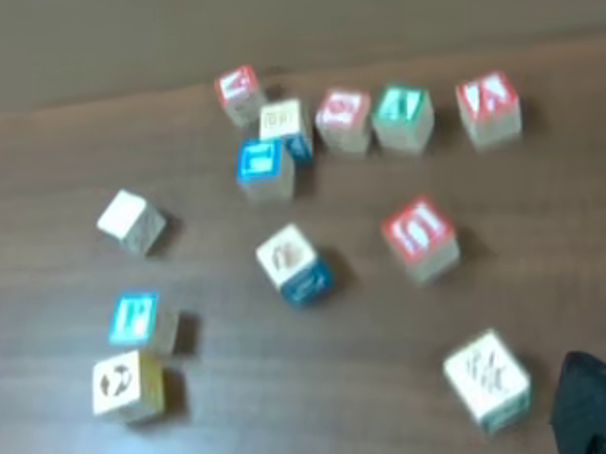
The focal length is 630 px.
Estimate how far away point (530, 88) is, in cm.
42.2
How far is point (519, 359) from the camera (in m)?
0.325
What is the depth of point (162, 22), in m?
0.491
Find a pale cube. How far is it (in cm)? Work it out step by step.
Location: (490, 378)
Edges: (466, 343), (516, 420)
Size in pixels = sqrt((516 - 466)**2 + (420 - 343)**2) = 92 px
True size ~ 4.3 cm
Distance from the camera = focal length * true size / size in pixels = 630 * 4.3 / 92 = 29.4 cm
